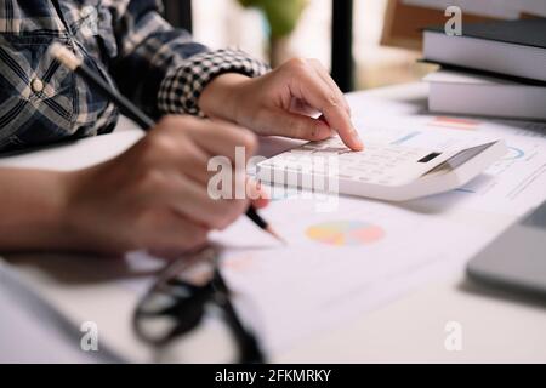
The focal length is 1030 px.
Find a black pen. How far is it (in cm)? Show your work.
Location: (130, 110)
Opposite edges: (52, 45), (283, 241)
Span in pixels = sqrt((283 - 52)^2 + (241 - 45)^2) = 303 px
Actual span: about 17.4 cm
Depth = focal length * actual span / span in pixels = 1030 * 17.4 / 303 = 59.1 cm
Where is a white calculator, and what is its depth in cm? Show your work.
Location: (385, 164)
Opposite edges: (256, 171), (506, 152)
Span in pixels = sqrt((506 - 256)^2 + (171 - 152)^2) = 251 px
Actual span: about 16.7 cm
Depth = focal length * actual span / span in pixels = 1030 * 16.7 / 251 = 68.5 cm
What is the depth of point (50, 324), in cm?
51.9
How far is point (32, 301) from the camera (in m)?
0.535
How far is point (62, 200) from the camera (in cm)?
56.9
